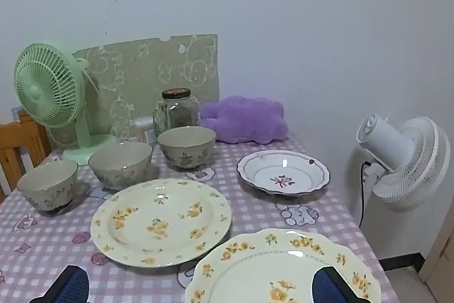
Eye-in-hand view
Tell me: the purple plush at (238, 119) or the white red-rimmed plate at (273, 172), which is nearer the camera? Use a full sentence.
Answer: Out of the purple plush at (238, 119) and the white red-rimmed plate at (273, 172), closest to the camera is the white red-rimmed plate.
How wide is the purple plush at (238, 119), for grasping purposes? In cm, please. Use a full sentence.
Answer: The purple plush at (238, 119) is roughly 11.6 centimeters across.
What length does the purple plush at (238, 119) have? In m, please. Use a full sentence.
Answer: Lengthwise, the purple plush at (238, 119) comes in at around 0.216 meters.
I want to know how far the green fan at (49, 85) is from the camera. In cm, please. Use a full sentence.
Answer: Looking through the camera, the green fan at (49, 85) is about 49.5 centimeters away.
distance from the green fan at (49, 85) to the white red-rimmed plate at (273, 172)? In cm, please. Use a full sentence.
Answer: A string stretched from the green fan at (49, 85) to the white red-rimmed plate at (273, 172) would measure 50.6 centimeters.
